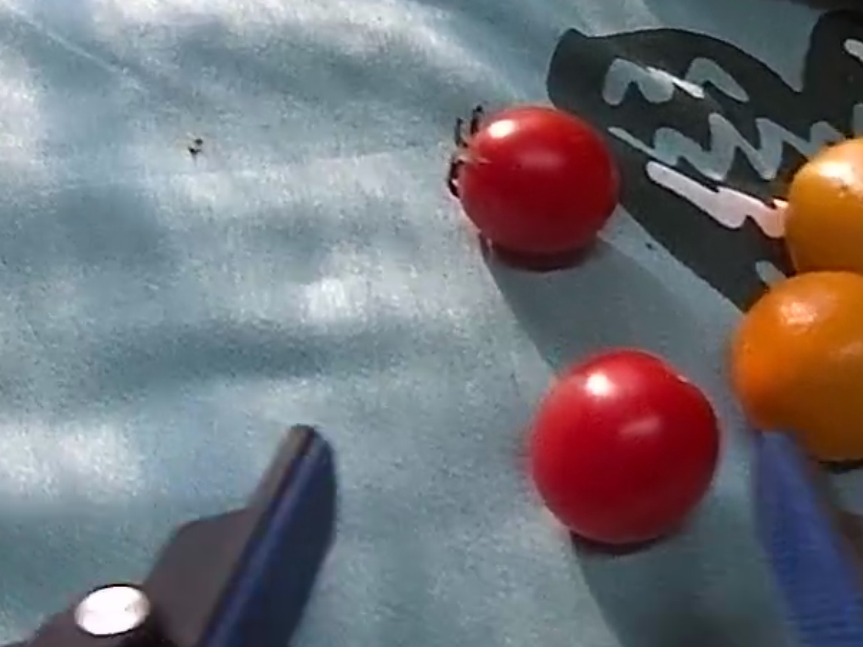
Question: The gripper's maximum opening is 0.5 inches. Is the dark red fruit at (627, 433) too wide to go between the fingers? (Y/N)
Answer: Y

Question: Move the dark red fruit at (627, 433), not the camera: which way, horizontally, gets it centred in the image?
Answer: Left

